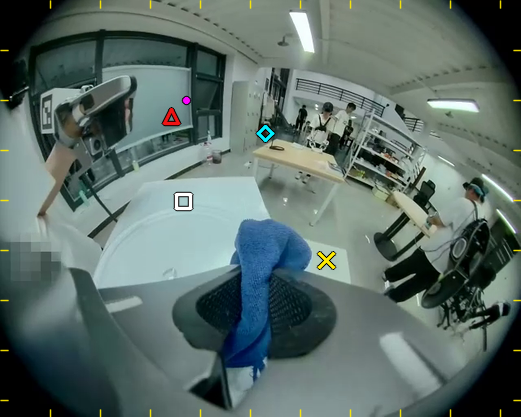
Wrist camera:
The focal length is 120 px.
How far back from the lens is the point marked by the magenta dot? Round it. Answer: Approximately 170 cm.
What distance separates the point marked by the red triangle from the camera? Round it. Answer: Looks like 162 cm.
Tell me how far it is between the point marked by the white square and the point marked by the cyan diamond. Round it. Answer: ~429 cm
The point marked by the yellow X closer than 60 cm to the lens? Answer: Yes
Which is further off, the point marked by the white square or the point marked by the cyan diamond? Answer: Farther: the point marked by the cyan diamond
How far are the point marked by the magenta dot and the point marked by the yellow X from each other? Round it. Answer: It comes to 300 cm.
